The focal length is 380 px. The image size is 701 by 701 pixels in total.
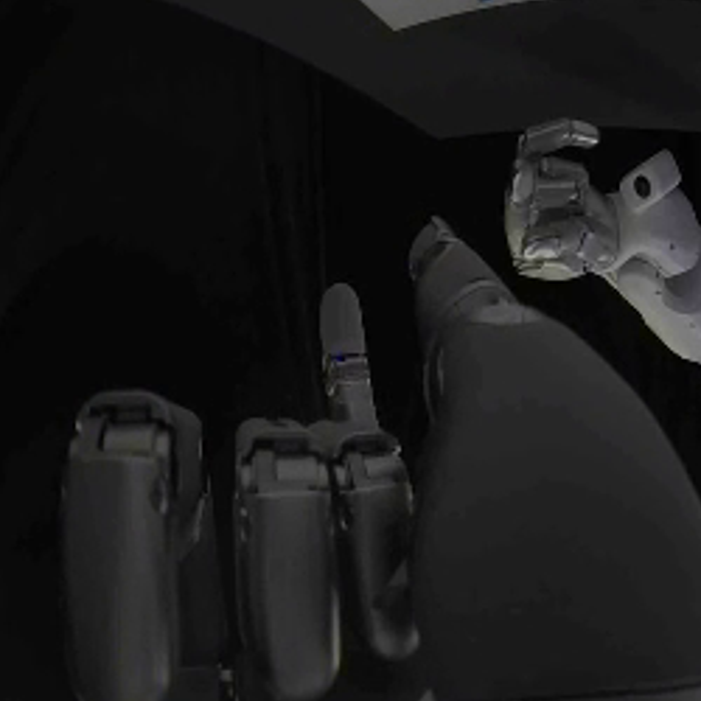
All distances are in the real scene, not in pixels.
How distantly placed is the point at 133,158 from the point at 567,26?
693 mm

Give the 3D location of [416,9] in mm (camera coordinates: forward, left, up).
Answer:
(314, -52, 270)

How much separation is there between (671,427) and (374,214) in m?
1.103

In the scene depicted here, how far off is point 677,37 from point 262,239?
779 millimetres

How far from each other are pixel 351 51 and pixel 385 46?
4.3 cm

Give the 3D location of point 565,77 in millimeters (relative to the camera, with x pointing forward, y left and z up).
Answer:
(408, -275, 308)

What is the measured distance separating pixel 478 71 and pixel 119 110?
0.601 meters

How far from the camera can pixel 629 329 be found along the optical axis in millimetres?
909

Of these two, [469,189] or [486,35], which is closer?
[486,35]

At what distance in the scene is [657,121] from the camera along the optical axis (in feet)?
1.508

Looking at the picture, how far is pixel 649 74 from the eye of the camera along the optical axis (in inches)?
12.96

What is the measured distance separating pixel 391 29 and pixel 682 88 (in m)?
0.391

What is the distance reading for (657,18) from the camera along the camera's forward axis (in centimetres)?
22.6

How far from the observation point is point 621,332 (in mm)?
924

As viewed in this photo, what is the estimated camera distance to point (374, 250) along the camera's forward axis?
0.952 m

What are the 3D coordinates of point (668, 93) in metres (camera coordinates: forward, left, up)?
(0.357, -0.424, 0.306)

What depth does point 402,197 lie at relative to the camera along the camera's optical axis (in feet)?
3.050

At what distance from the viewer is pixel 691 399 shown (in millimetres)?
897

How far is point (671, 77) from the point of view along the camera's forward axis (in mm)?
313
